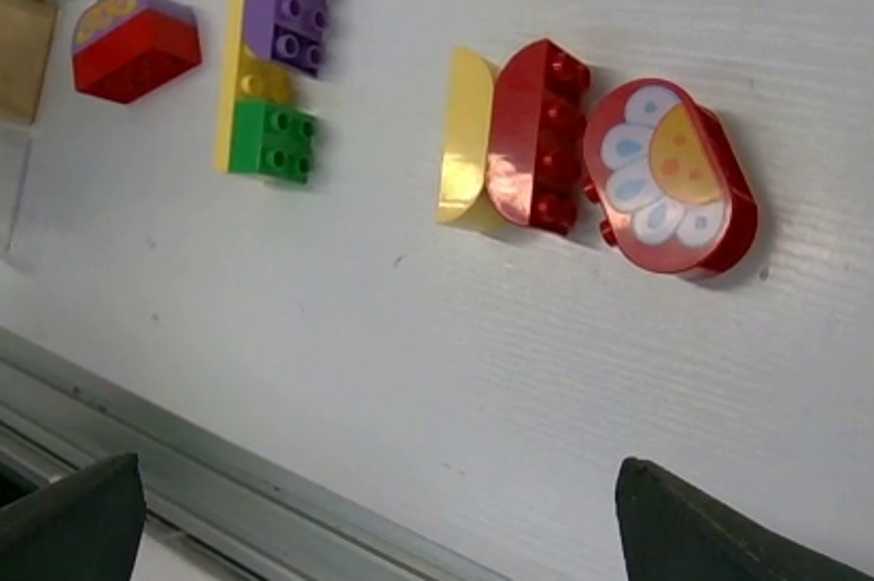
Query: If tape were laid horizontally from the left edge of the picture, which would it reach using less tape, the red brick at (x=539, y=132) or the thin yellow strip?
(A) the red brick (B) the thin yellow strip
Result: (B)
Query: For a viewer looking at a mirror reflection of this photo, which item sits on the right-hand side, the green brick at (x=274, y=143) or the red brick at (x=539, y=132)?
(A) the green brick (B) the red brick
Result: (A)
